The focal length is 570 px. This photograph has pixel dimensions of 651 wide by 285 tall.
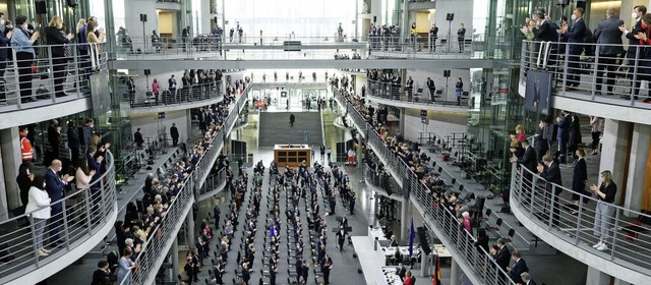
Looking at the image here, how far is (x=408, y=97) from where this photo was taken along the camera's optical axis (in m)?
21.7

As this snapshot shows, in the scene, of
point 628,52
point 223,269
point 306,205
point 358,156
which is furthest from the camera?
point 358,156

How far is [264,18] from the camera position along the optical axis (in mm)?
49031

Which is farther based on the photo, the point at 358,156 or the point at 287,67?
the point at 358,156

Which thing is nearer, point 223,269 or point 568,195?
point 568,195

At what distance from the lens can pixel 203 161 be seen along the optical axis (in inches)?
723

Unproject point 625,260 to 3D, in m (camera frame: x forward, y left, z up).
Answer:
(6.23, -3.29, -1.29)

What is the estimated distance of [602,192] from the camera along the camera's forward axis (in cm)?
670

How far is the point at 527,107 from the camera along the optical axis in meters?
7.98

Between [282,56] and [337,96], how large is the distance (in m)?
5.87

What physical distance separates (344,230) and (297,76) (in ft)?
115

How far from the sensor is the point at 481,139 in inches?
631

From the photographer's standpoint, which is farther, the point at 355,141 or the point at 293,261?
the point at 355,141

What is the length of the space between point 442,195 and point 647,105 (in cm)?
712

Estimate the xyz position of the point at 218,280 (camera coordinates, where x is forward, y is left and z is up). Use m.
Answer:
(14.60, 2.76, -3.55)

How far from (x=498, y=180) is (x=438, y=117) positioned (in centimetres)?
722

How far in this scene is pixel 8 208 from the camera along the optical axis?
827 centimetres

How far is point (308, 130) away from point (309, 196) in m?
15.0

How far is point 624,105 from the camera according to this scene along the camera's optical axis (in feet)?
21.0

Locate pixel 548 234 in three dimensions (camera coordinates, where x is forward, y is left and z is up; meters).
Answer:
(7.05, -2.78, -1.15)

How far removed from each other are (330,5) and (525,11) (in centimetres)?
3612

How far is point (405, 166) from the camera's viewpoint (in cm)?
1680

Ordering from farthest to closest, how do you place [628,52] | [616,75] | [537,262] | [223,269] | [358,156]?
[358,156]
[223,269]
[537,262]
[616,75]
[628,52]
